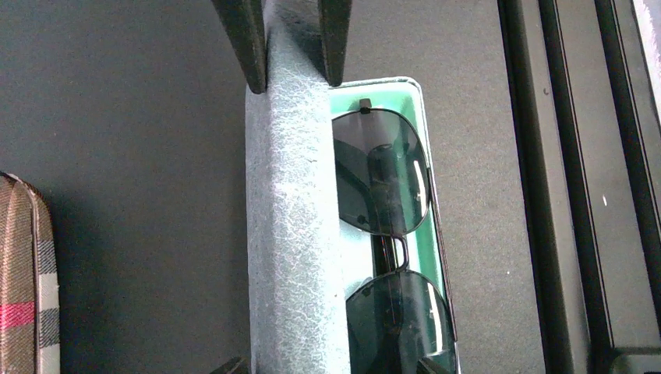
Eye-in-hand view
Q1. For this image, is the spot at x=329, y=174 less than 5 cm away from the camera? (Y/N)
A1. N

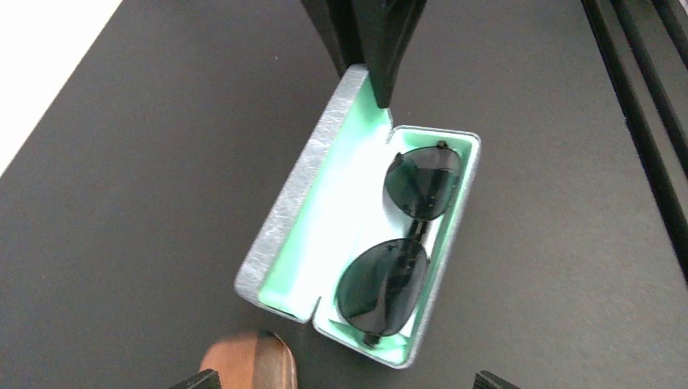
Q2. For this image, is the spot at x=191, y=336 less than 20 cm away from the camera? (Y/N)
A2. N

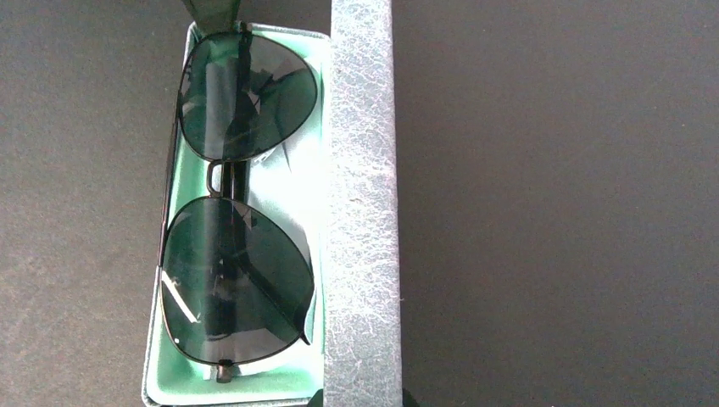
Q3. For this image, is the spot at x=604, y=69 less than 30 cm away from the camera? (Y/N)
A3. Y

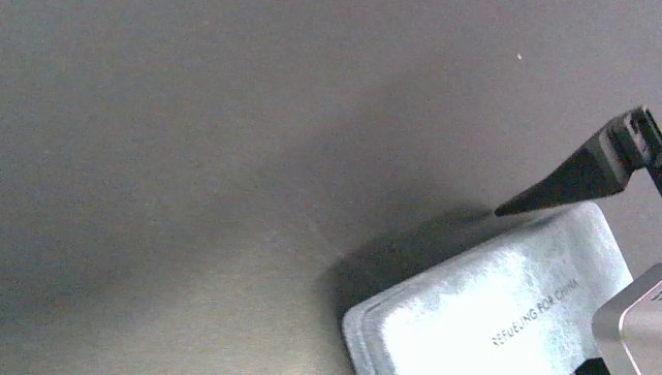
Q4. For this image, is the spot at x=595, y=172 less than 7.9 cm away from the camera? (Y/N)
A4. N

